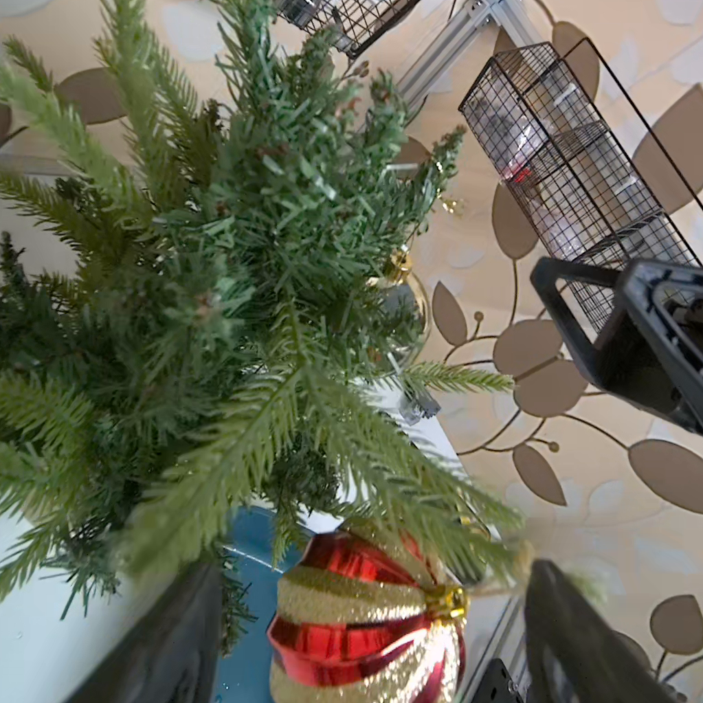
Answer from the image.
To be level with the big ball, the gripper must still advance 3 cm.
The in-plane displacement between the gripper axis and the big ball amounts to 0 cm to the left and 6 cm down.
